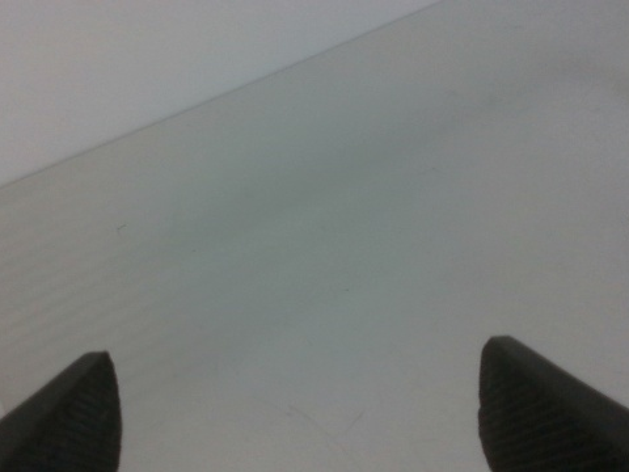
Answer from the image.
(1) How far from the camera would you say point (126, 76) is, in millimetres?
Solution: 545
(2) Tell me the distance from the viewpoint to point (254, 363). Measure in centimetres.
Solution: 41.9
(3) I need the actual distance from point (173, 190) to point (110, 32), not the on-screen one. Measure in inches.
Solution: 5.8
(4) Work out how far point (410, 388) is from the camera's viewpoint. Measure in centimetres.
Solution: 39.5
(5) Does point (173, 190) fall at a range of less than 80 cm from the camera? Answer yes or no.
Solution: Yes
